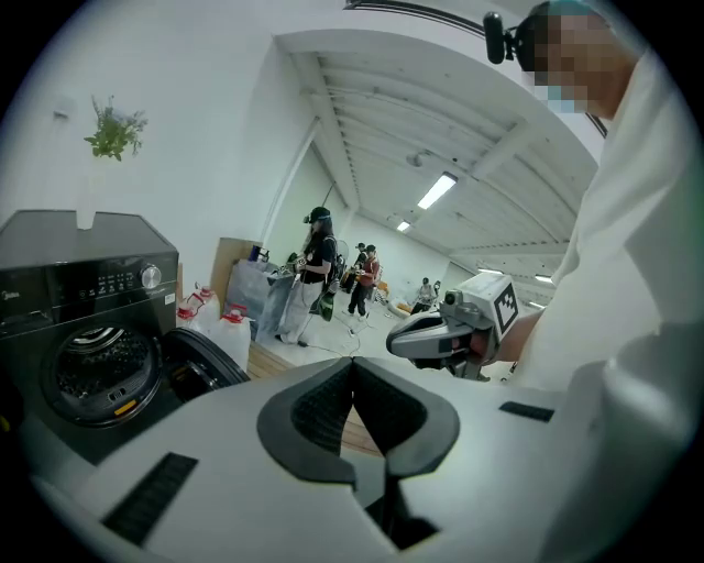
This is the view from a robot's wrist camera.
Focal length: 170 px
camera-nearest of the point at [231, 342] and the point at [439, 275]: The point at [231, 342]
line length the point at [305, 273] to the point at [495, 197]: 2.76 m
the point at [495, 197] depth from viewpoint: 1.78 m
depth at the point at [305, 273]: 1.72 m
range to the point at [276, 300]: 1.66 m
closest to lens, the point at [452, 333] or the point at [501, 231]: The point at [452, 333]
